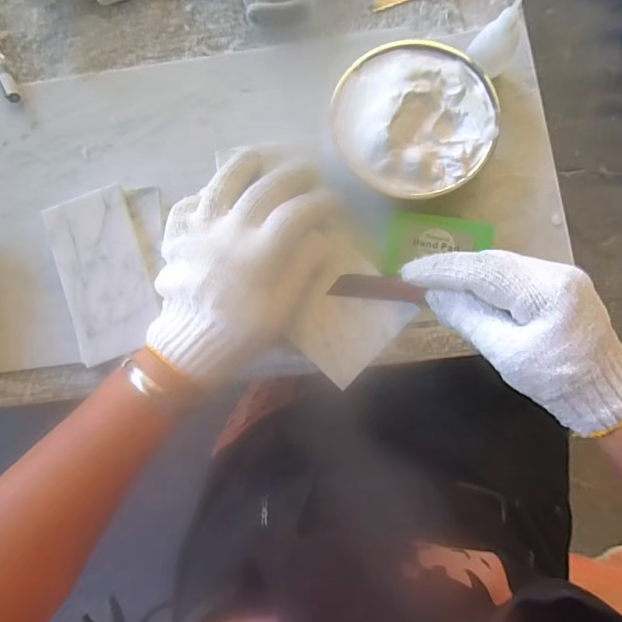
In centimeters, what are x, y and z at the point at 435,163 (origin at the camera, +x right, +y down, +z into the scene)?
(11.1, -13.3, 40.1)

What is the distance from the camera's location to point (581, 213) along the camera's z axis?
1305 mm

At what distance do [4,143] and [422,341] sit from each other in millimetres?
476

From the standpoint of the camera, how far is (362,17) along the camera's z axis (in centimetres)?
46.4

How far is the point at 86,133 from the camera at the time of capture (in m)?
0.452

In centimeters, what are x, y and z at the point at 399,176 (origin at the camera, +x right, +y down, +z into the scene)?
(7.8, -12.1, 39.7)

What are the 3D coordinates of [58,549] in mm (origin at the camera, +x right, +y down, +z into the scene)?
(-155, 145, 270)

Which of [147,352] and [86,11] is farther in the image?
[86,11]

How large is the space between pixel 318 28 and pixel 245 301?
0.340m

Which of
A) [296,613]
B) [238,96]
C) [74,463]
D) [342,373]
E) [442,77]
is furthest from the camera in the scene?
[238,96]

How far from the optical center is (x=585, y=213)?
130.4 cm

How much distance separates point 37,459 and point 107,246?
0.198 m

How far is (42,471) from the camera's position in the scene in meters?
0.259

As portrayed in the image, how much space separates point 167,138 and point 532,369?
0.394 meters

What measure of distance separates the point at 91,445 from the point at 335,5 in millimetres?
474

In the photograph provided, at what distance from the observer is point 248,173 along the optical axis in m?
0.308

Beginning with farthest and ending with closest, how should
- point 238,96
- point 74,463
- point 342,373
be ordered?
1. point 238,96
2. point 342,373
3. point 74,463

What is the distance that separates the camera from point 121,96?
45.5 centimetres

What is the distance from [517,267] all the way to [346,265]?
106 mm

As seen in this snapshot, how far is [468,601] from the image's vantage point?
252 millimetres

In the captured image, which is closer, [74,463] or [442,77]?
[74,463]

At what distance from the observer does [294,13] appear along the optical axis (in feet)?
1.448

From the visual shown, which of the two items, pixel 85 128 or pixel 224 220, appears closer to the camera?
pixel 224 220
